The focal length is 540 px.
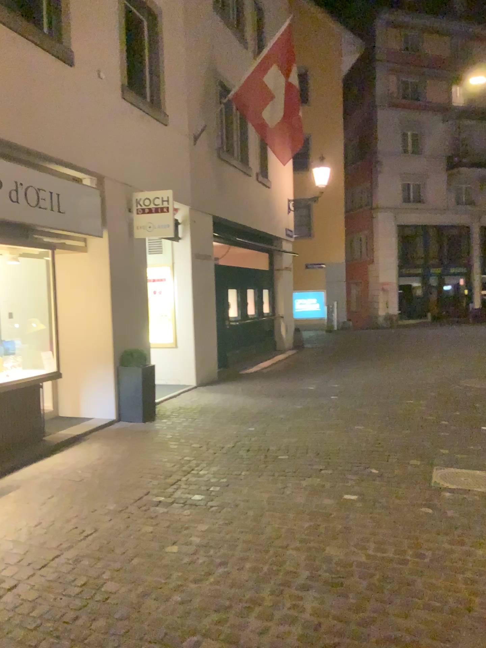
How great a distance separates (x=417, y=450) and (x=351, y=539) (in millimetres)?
1907

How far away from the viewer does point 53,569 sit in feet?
10.5

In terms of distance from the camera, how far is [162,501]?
13.6 ft

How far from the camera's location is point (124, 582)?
119 inches

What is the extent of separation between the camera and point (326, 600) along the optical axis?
8.88ft

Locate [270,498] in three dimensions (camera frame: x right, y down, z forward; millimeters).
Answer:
(219, 1376, 4070)

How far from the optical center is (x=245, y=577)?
117 inches

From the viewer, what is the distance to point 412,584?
2.79 meters

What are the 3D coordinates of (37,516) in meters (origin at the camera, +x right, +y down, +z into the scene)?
(-1.51, 1.47, 3.97)

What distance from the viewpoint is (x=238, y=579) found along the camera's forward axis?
295cm

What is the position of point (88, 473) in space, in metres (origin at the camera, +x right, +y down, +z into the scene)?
(-1.38, 1.41, 4.84)

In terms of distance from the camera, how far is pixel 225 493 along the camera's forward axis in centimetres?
424

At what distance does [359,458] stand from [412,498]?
0.98 metres

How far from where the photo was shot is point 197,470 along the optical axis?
190 inches
